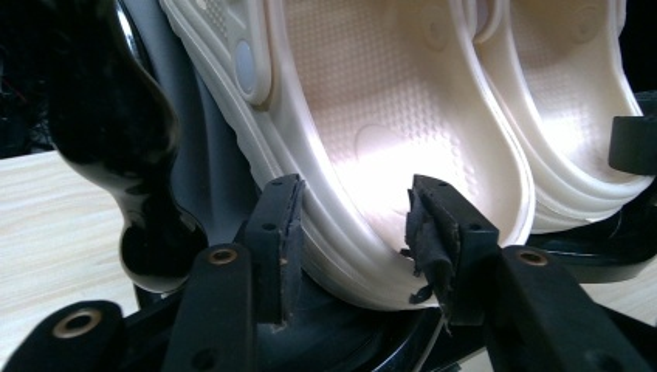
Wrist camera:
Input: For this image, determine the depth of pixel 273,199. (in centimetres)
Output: 8.1 cm
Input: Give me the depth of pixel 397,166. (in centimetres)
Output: 11.6 cm
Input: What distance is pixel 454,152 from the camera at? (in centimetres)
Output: 11.6 cm
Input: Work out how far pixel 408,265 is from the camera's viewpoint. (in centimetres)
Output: 8.9 cm
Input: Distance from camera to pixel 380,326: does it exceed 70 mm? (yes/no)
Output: Yes
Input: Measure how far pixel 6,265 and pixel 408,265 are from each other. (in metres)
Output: 0.317 m
